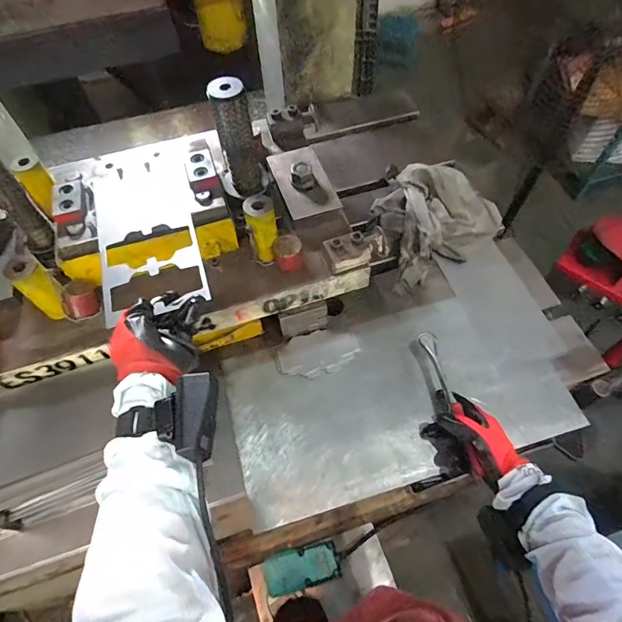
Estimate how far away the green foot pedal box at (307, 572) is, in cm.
117.3
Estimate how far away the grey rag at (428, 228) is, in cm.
77.8
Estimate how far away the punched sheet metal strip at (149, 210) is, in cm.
56.5
